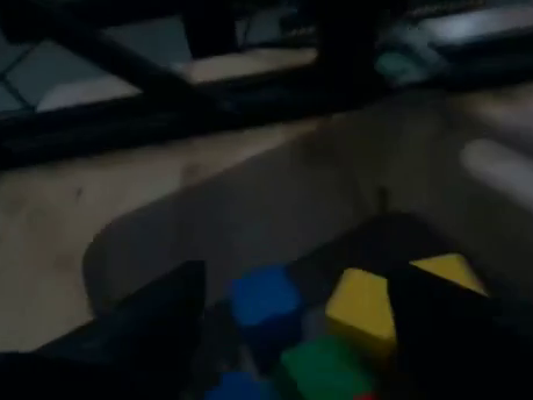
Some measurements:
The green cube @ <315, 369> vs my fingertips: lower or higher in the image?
lower
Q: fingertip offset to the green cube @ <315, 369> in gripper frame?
1.0 centimetres right / 5.4 centimetres down / 2.0 centimetres forward
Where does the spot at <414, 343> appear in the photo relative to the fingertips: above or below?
below
